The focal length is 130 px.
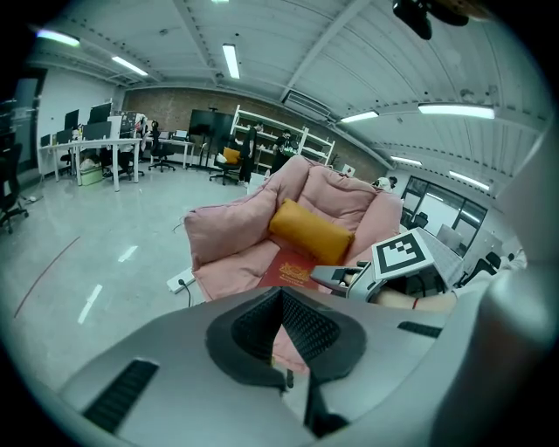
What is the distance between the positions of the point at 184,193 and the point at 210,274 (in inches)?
79.31

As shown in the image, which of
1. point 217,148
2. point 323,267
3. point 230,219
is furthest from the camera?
point 217,148

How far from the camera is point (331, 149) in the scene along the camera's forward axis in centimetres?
359.7

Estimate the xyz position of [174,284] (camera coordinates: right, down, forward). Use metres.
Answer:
(-0.612, 0.351, 0.610)

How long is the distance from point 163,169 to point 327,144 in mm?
4540

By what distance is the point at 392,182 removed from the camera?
2.429 meters

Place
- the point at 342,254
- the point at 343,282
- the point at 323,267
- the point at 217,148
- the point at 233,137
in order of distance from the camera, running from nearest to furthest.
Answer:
the point at 343,282 → the point at 323,267 → the point at 342,254 → the point at 233,137 → the point at 217,148

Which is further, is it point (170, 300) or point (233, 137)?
point (233, 137)

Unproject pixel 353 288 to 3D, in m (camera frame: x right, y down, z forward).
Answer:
(0.084, 0.073, 0.130)

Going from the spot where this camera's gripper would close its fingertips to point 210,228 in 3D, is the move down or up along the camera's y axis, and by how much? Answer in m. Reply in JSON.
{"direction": "up", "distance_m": 0.041}

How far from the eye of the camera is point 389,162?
4.288 m

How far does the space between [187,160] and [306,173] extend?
4125mm

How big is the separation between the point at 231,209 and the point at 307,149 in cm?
387.1

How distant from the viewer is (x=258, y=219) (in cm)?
50.3

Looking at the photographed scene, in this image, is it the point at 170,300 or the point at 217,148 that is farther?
the point at 217,148

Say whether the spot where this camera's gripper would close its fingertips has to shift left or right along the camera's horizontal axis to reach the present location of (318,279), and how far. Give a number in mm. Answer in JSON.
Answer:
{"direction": "right", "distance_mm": 55}

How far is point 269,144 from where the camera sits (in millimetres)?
3421

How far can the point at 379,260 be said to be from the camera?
128mm

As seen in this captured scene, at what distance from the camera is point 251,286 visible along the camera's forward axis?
1.240ft

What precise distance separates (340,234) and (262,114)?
4283 millimetres

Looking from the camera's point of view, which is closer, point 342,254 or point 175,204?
point 342,254

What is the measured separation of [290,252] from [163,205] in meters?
1.693

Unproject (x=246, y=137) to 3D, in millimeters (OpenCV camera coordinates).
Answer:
(-723, -1923, 2577)

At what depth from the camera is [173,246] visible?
879 mm

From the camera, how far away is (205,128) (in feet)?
9.227

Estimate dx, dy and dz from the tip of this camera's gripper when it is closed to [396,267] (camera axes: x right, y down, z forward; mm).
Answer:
(111, -9, -6)

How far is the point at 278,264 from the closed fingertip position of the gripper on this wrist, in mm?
343
